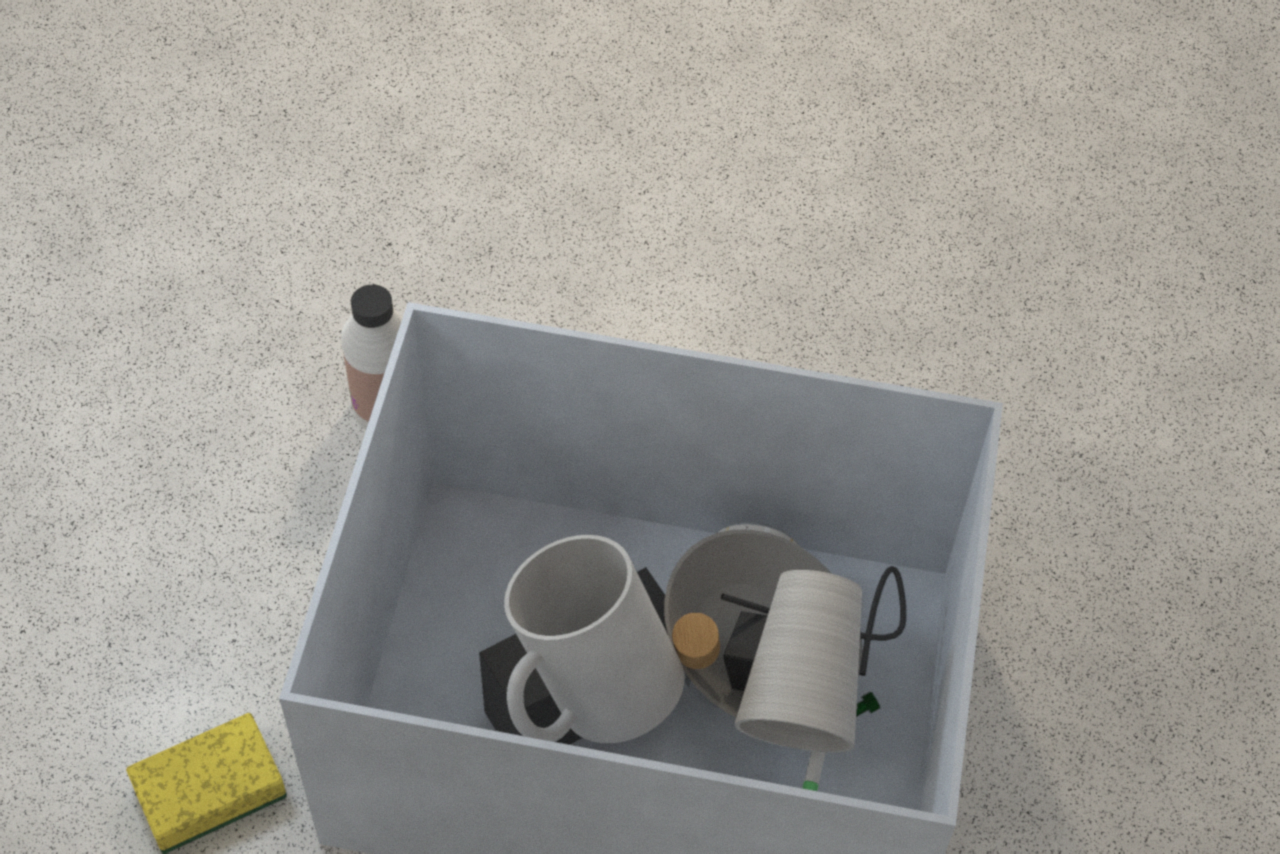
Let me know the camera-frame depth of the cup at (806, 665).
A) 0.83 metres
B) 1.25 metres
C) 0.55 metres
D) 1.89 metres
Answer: B)
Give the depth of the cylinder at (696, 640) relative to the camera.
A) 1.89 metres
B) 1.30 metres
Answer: B)
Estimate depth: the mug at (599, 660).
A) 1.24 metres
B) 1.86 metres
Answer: A)
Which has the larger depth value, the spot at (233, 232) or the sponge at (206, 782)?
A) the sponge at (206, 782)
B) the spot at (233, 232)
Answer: B)
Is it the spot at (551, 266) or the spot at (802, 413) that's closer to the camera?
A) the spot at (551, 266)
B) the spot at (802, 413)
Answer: B)
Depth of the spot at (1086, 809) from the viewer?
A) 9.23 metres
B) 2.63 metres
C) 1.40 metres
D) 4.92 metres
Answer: C)
